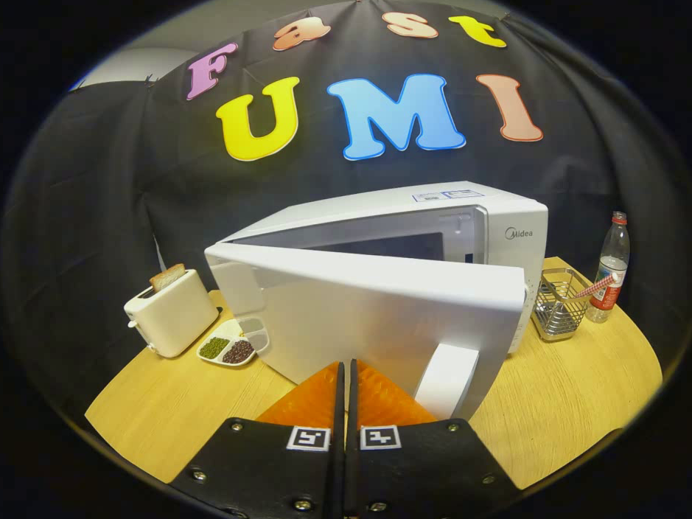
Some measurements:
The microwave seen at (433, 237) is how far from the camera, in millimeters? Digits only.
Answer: 222
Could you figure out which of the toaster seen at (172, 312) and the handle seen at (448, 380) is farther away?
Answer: toaster
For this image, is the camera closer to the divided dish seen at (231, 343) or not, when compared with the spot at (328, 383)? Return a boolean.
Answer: false
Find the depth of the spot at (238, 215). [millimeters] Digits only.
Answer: 727
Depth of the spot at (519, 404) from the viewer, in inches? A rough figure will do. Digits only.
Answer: 7
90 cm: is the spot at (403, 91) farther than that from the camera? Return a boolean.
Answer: false
